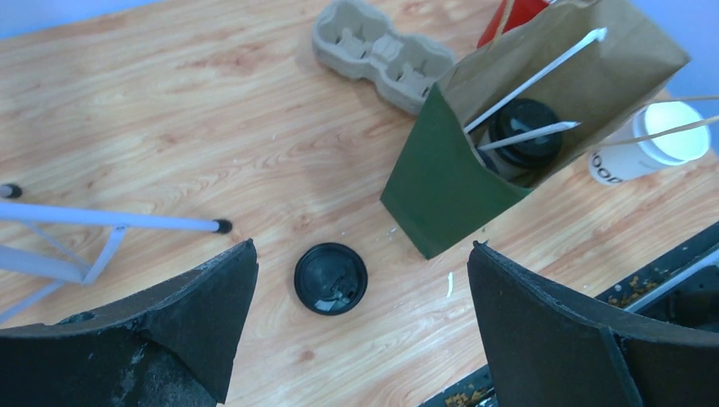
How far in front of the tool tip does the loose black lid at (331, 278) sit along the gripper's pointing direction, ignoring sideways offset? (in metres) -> 0.142 m.
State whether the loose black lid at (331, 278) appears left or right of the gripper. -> Left.
